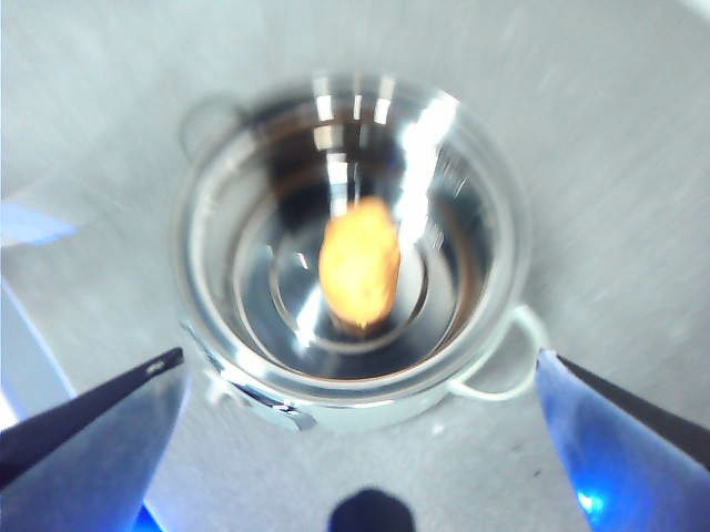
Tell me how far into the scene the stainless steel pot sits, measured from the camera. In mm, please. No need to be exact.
393
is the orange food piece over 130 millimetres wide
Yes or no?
No.
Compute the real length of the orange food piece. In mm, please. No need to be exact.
100
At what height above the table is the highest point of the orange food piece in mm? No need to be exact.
109
